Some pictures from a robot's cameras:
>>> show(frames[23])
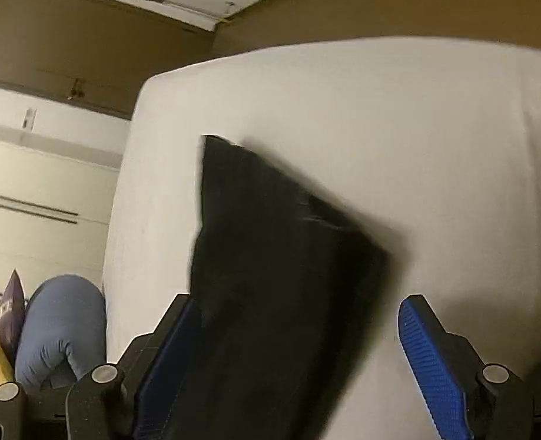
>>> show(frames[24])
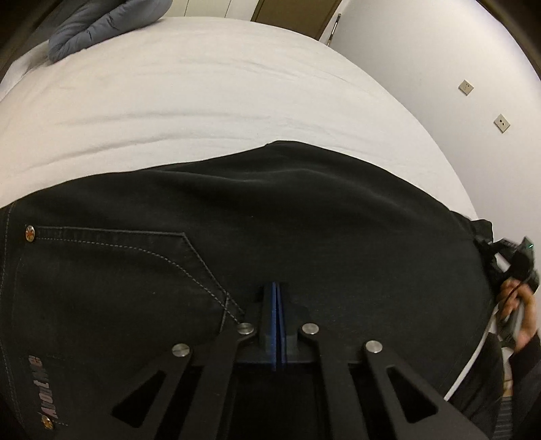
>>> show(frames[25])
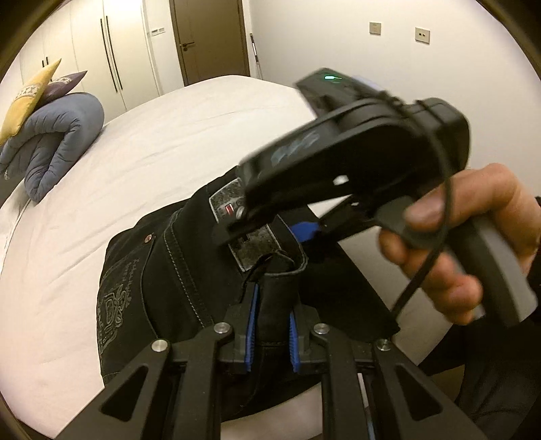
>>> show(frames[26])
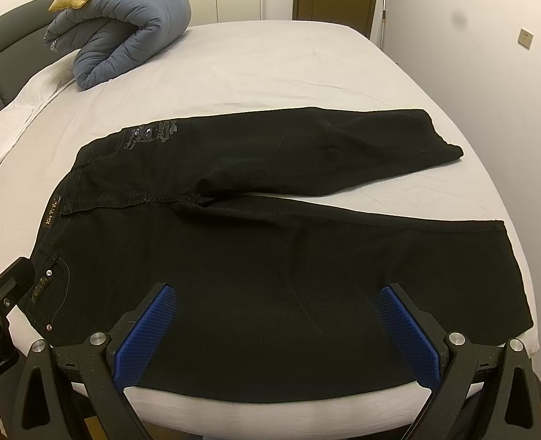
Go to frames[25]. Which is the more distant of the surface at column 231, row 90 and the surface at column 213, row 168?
the surface at column 231, row 90

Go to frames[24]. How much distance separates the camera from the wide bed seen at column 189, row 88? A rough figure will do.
about 17 centimetres

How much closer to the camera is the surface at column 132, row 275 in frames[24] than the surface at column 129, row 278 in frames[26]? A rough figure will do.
21 centimetres

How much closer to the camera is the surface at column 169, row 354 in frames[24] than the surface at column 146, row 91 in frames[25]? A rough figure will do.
161 centimetres

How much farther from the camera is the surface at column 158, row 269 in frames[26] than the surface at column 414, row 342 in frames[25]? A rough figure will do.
18 centimetres

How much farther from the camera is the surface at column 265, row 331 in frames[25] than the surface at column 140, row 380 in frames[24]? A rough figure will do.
5 centimetres

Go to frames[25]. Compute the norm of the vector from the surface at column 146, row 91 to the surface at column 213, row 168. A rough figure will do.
about 240 centimetres

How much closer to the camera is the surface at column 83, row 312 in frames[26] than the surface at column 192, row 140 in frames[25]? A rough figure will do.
18 centimetres

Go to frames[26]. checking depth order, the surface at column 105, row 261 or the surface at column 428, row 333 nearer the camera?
the surface at column 428, row 333

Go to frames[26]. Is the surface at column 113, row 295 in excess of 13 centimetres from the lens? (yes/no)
yes

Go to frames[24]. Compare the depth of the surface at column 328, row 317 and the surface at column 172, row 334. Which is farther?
the surface at column 328, row 317

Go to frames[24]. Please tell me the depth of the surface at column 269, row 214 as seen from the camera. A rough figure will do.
about 13 centimetres

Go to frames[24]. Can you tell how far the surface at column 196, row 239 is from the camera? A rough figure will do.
about 11 centimetres

